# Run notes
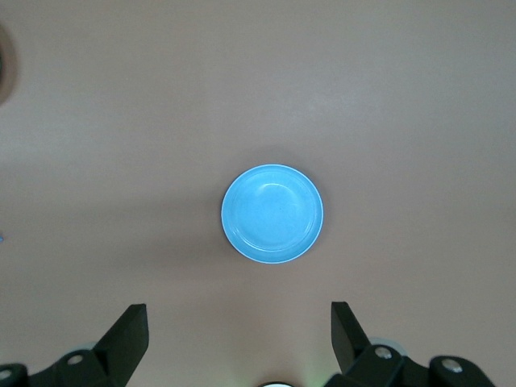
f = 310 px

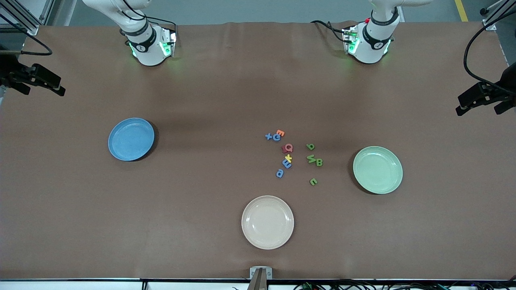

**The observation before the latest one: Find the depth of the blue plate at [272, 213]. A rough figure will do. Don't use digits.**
Sixty-two centimetres.

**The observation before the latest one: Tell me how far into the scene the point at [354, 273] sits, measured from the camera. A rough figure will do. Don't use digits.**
Sixty-five centimetres.

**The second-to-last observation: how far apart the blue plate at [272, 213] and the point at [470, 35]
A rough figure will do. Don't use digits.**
Forty-nine centimetres.

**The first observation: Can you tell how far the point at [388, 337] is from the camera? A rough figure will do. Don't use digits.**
Sixty-seven centimetres.

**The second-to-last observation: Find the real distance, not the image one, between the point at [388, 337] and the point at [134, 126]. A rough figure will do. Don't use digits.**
Sixty-nine centimetres.

